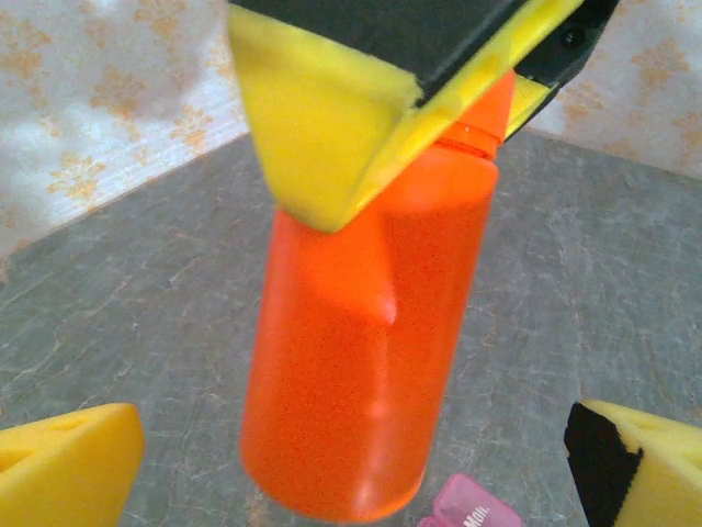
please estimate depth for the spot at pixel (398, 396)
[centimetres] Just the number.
9.8
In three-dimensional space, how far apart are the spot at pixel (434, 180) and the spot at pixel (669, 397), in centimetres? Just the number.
30.6
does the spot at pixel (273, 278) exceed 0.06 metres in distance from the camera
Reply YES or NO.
YES.
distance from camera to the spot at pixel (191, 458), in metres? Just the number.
0.262
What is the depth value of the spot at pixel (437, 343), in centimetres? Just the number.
9.9
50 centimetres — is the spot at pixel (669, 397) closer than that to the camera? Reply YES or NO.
YES.
